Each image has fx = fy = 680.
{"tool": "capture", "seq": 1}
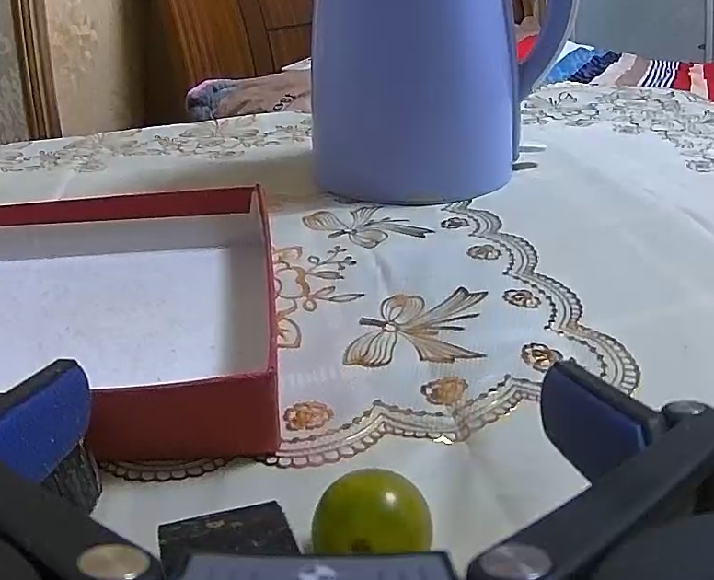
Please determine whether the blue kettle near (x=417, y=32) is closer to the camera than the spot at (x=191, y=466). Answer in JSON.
{"result": false}
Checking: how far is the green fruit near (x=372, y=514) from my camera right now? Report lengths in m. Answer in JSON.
{"result_m": 0.169}
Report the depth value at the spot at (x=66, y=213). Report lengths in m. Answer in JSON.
{"result_m": 0.368}
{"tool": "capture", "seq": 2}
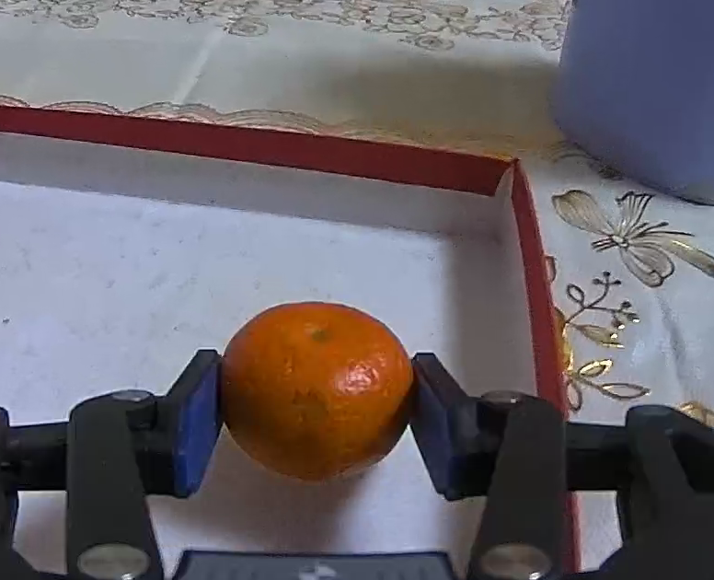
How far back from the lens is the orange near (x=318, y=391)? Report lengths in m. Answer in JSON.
{"result_m": 0.122}
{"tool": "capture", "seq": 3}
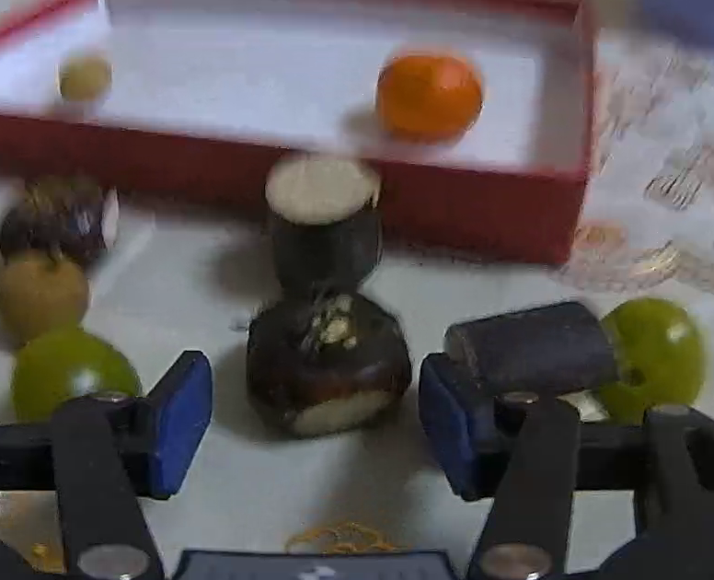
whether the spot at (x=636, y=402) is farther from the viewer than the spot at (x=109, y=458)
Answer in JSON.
{"result": true}
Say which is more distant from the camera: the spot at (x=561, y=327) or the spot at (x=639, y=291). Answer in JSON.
{"result": "spot at (x=639, y=291)"}
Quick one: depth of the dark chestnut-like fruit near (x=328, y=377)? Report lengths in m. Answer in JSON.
{"result_m": 0.143}
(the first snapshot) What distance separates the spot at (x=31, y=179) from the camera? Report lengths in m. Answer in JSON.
{"result_m": 0.528}
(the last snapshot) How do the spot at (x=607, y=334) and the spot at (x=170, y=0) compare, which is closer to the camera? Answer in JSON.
{"result": "spot at (x=607, y=334)"}
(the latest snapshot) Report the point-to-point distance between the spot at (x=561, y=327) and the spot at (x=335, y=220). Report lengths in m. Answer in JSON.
{"result_m": 0.070}
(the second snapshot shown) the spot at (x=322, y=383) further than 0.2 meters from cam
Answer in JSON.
{"result": false}
